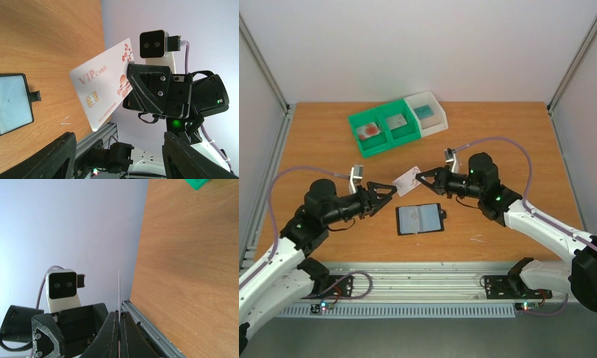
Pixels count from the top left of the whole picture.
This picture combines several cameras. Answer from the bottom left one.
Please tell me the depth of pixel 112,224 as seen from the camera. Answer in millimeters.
681 mm.
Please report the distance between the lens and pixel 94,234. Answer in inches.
26.3 in.
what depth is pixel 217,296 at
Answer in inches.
11.0 in.
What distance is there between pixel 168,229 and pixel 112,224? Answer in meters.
0.300 m.
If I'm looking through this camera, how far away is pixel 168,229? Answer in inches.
18.0 in.
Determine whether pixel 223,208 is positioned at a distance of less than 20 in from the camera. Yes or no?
Yes.
